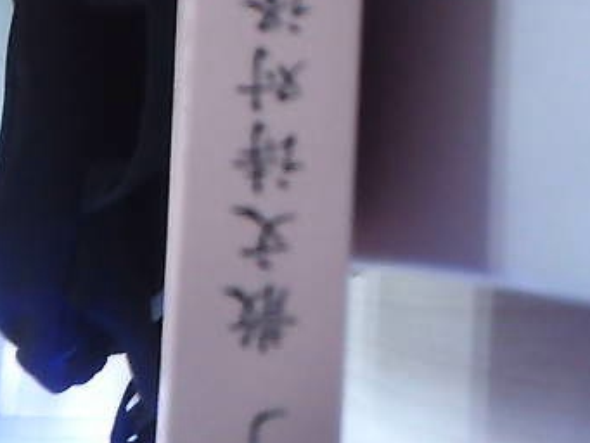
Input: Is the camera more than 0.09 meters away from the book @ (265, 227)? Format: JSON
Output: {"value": false}
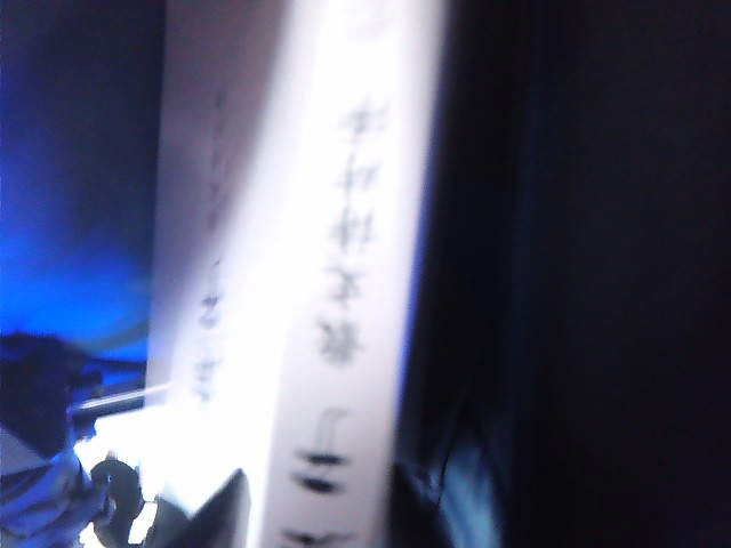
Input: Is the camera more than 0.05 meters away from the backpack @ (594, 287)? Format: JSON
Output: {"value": true}
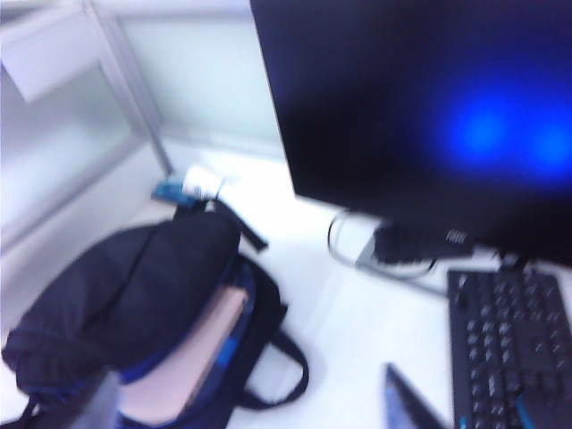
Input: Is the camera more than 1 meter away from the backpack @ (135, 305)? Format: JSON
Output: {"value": false}
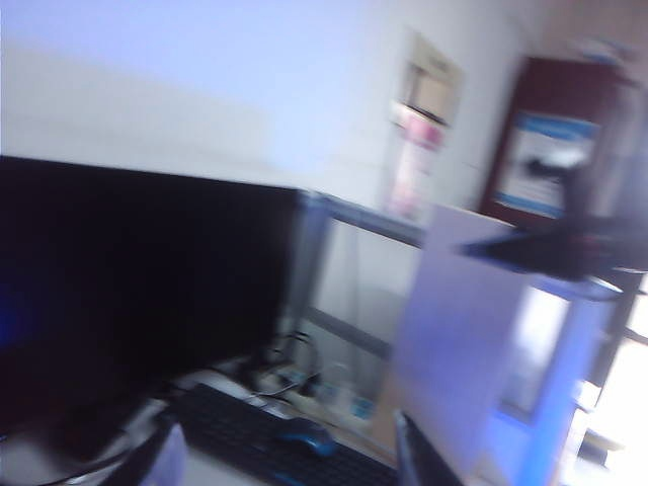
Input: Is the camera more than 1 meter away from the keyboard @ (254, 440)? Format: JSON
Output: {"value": false}
